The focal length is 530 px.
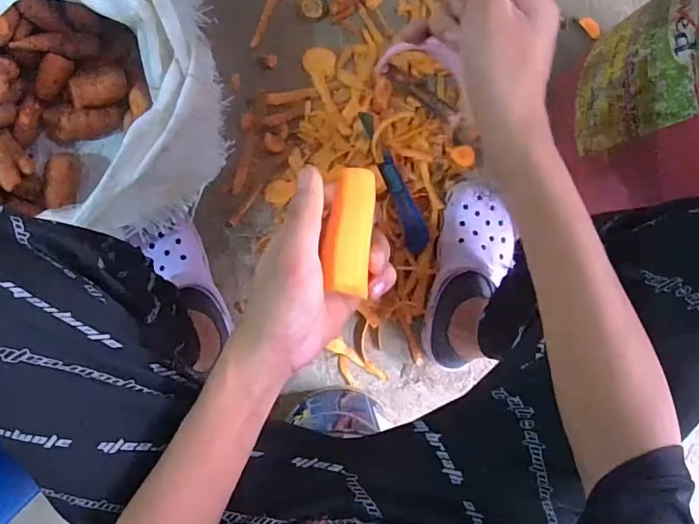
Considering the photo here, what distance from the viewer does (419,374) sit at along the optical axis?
721 millimetres

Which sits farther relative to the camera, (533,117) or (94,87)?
(94,87)

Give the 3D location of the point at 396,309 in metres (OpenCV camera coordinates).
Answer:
(0.063, 0.063, 0.702)

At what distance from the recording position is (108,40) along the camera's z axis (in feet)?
1.957

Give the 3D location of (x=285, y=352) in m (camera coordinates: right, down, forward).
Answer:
(-0.038, 0.054, 0.311)

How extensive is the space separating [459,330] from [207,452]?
40.1 cm

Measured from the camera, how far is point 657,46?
1.307ft

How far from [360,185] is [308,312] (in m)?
0.079

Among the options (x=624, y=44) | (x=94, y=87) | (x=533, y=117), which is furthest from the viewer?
(x=94, y=87)

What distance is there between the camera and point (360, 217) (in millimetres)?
307

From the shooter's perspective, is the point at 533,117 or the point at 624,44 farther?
the point at 624,44

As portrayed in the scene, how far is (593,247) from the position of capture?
0.278 m

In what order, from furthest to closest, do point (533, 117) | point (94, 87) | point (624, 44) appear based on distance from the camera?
point (94, 87)
point (624, 44)
point (533, 117)

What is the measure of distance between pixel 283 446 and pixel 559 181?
268 millimetres

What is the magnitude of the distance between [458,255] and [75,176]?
516 mm

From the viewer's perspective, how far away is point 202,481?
0.971 ft

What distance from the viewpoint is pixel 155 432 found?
32.1 centimetres

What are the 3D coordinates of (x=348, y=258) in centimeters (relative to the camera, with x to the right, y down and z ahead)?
(0.0, -0.2, 30.5)

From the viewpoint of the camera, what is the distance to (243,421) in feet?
1.021

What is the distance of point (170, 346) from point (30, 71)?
47.4 cm

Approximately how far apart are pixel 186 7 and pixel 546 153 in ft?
1.787

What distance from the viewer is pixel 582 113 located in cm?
55.9

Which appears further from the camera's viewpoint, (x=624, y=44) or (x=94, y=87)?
(x=94, y=87)
